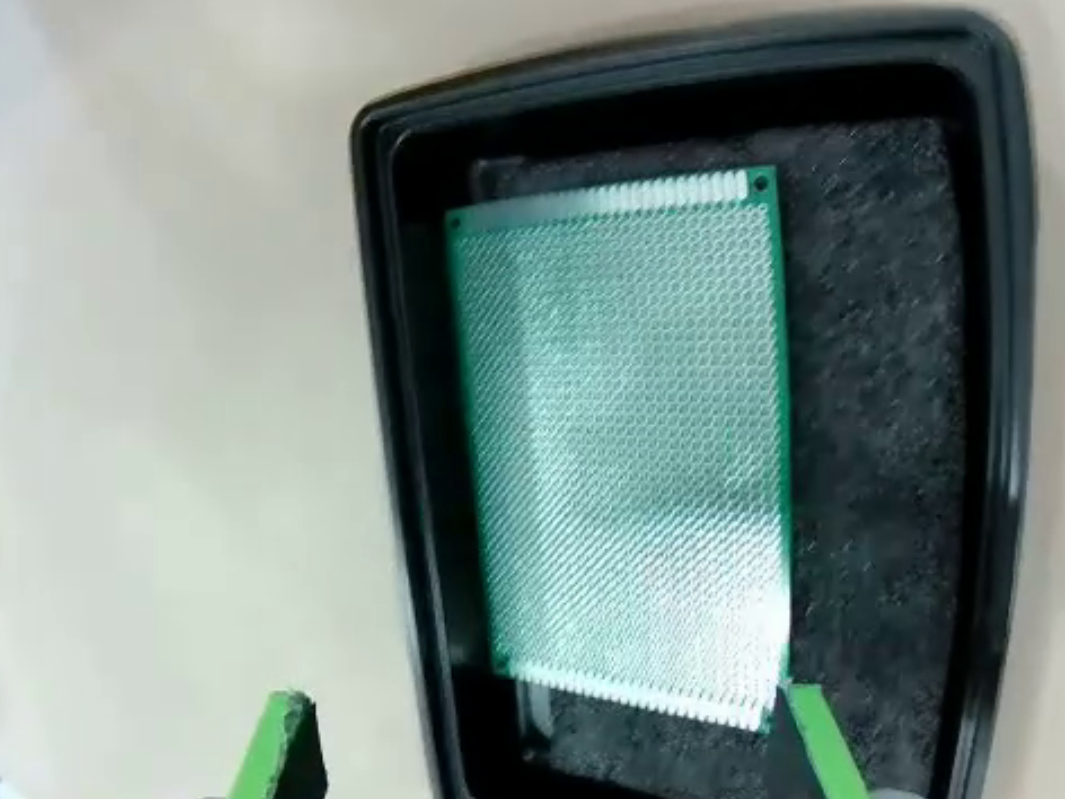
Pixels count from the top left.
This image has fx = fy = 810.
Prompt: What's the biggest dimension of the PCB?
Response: About 4.8 inches

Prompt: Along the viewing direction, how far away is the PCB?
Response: About 6.9 inches

